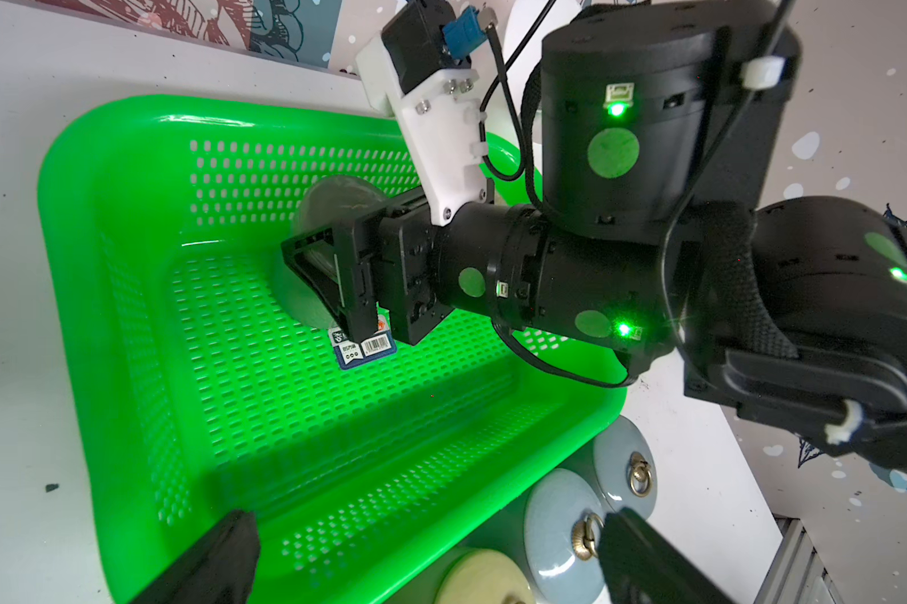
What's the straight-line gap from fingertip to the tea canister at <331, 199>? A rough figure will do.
8 in
